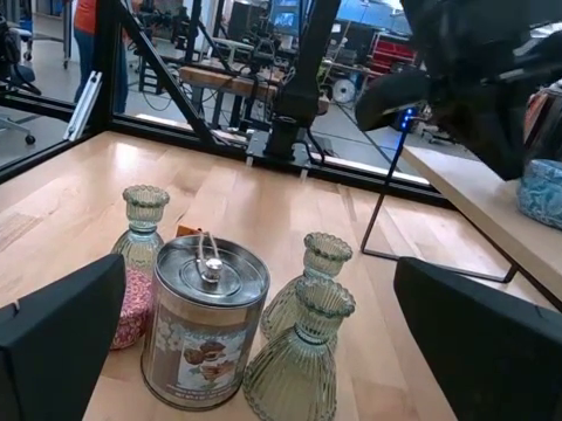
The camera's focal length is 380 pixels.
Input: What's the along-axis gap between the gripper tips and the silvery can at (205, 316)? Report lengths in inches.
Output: The approach depth from the fingertips to the silvery can at (205, 316) is about 3.4in.
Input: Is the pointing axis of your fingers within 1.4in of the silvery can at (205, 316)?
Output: Nope.
